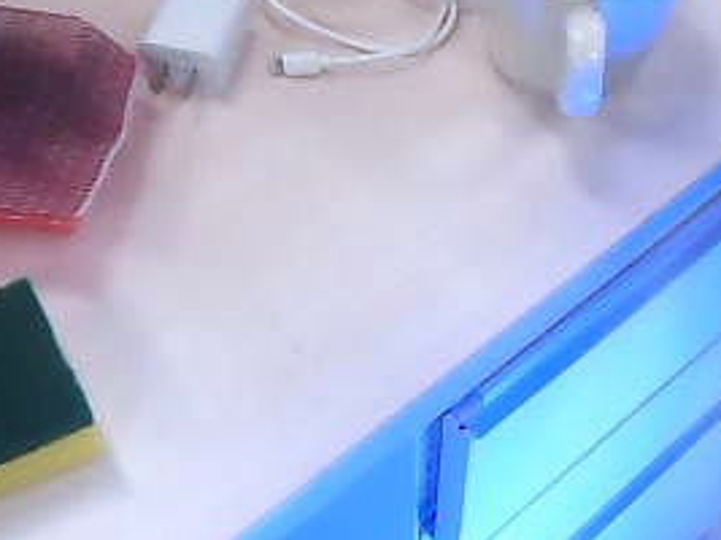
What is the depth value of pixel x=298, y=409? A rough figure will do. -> The depth is 0.47 m.
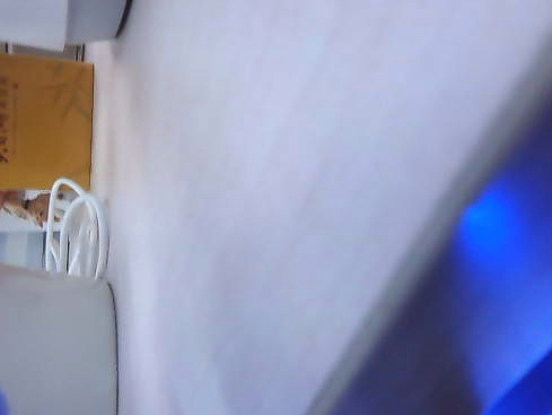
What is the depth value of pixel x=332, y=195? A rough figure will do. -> The depth is 0.05 m.
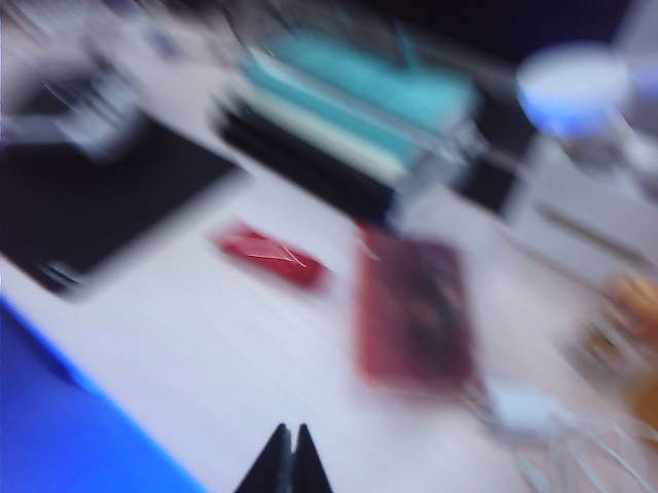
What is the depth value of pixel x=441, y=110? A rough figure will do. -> The depth is 0.57 m.
